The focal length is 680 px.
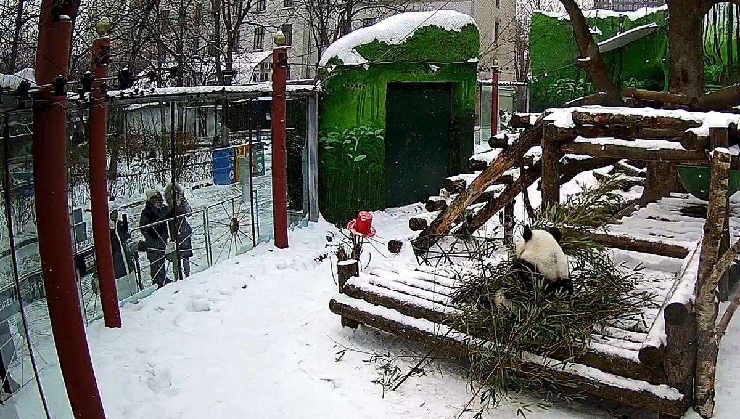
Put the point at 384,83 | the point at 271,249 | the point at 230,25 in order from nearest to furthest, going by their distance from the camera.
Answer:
the point at 271,249 < the point at 384,83 < the point at 230,25

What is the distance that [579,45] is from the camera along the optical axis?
31.4 ft

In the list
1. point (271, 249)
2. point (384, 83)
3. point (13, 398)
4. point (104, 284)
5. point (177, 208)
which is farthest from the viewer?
point (384, 83)

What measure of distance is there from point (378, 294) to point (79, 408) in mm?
2650

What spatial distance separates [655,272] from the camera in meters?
6.20

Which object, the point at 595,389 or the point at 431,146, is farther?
the point at 431,146

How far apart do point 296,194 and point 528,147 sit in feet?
13.1

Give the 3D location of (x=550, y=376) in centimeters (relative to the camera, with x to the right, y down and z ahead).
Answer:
(114, 106, 430)

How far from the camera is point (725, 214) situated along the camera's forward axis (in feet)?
14.6

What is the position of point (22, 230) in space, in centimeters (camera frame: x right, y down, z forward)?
(-191, 12, 376)

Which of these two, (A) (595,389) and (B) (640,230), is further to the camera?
(B) (640,230)

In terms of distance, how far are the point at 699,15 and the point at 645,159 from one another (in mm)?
3648

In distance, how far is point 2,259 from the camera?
355 cm

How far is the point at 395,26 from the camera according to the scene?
10.4 metres

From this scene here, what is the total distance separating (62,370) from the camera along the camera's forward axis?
3246 millimetres

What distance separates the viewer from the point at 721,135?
441 centimetres

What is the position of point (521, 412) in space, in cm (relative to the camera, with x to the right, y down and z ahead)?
(91, 122, 411)

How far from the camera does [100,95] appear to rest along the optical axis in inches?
209

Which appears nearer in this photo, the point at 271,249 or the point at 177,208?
the point at 177,208

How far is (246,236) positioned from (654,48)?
37.8ft

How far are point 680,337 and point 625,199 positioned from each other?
17.4 feet

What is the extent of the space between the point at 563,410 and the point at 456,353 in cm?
100

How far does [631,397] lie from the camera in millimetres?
4055
